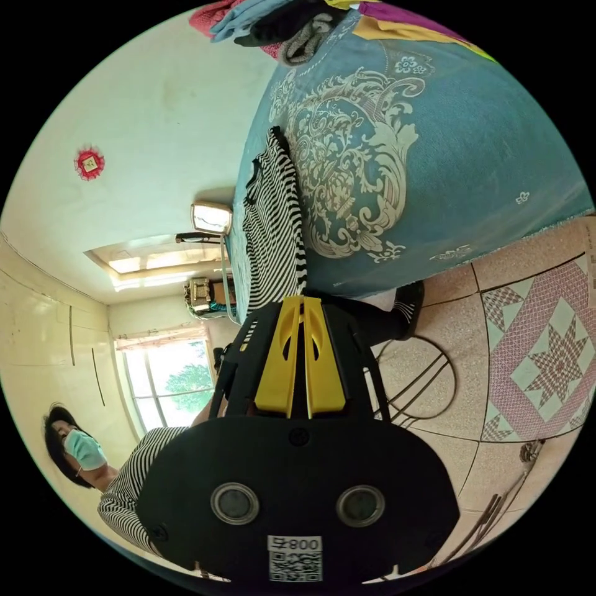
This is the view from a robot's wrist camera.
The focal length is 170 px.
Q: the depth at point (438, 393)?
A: Approximately 434 mm
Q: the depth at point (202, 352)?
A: Approximately 2536 mm
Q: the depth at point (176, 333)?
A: Approximately 2260 mm
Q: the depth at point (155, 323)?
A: Approximately 2213 mm
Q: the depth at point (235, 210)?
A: Approximately 878 mm
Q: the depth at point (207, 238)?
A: Approximately 1259 mm
